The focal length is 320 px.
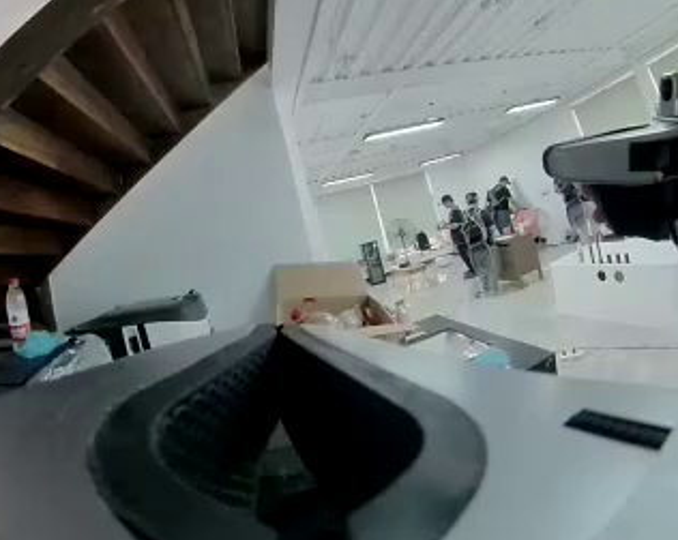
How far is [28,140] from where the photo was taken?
0.797 meters

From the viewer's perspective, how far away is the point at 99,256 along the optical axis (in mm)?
1730

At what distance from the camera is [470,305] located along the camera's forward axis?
4936mm

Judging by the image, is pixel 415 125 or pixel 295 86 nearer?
pixel 295 86

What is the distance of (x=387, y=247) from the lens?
573.5 centimetres

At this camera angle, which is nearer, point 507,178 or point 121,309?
point 121,309

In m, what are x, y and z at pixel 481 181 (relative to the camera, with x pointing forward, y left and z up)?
(5.843, -2.716, 1.527)

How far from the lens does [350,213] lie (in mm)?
5547

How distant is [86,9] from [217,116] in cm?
127.6

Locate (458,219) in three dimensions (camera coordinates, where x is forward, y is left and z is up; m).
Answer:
(5.534, -2.051, 0.784)

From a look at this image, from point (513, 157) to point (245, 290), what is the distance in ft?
18.967

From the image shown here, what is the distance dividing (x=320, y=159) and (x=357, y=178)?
0.929 meters

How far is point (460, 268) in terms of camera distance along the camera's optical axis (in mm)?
6025

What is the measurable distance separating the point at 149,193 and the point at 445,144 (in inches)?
186.13

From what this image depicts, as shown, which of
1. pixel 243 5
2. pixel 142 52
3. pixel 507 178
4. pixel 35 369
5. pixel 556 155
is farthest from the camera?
pixel 507 178

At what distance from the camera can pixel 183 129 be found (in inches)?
66.91

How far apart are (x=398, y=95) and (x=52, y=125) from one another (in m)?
3.192

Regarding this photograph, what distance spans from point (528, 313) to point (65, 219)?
459.7cm

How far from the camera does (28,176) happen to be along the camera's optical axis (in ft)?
3.318

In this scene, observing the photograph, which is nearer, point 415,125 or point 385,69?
point 385,69

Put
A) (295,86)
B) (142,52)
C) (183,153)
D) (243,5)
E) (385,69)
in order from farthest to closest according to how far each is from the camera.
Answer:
(385,69)
(295,86)
(183,153)
(243,5)
(142,52)

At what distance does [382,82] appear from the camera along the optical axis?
2781 millimetres

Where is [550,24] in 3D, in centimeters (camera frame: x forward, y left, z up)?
(241.8, -227.3, 222.0)
